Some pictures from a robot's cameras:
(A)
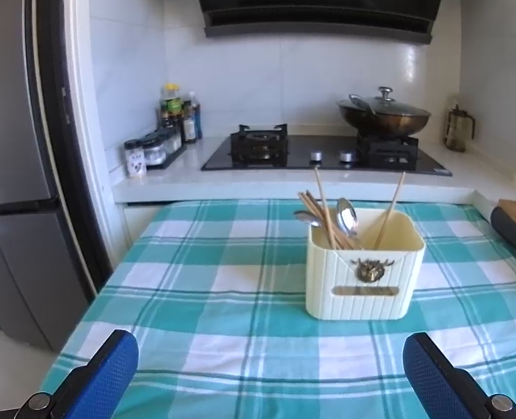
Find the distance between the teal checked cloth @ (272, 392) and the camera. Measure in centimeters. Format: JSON {"answer_cm": 33.2}
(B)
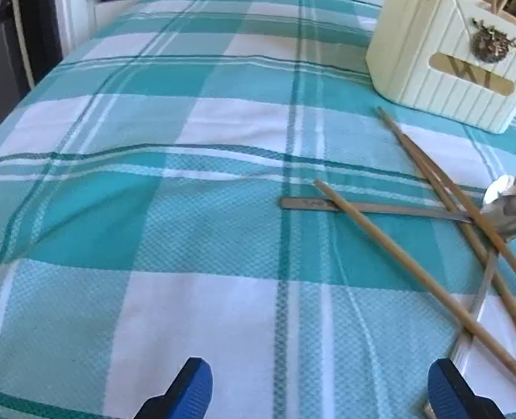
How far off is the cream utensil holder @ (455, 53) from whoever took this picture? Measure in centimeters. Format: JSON {"answer_cm": 25.3}
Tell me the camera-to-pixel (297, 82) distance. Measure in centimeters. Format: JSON {"answer_cm": 31.3}
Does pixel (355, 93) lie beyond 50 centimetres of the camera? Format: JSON {"answer": false}
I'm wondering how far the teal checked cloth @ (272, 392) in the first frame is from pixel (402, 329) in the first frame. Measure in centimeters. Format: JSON {"answer_cm": 21.2}
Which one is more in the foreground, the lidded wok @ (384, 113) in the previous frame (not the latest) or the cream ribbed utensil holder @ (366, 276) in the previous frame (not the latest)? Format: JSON {"answer": "cream ribbed utensil holder"}
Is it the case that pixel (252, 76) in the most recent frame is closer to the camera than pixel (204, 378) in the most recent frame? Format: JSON {"answer": false}
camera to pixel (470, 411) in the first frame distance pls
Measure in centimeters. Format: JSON {"answer_cm": 5.5}
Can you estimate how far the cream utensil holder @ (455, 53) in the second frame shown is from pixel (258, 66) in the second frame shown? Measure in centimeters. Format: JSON {"answer_cm": 18.8}
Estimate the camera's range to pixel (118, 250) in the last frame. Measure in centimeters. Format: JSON {"answer_cm": 17.9}
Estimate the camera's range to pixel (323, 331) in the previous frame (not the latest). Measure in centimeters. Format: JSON {"answer_cm": 42.0}
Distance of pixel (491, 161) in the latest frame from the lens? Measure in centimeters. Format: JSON {"answer_cm": 26.7}
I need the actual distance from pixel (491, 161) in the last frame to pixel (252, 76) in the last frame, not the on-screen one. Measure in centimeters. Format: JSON {"answer_cm": 23.6}
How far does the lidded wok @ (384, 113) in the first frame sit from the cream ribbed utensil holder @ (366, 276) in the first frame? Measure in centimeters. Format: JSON {"answer_cm": 63.1}
